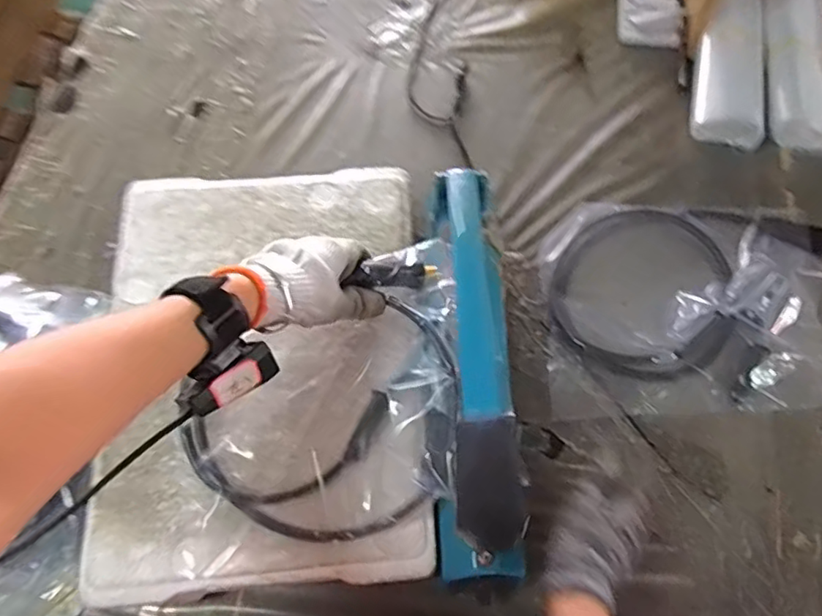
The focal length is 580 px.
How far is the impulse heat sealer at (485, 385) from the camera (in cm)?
47.2
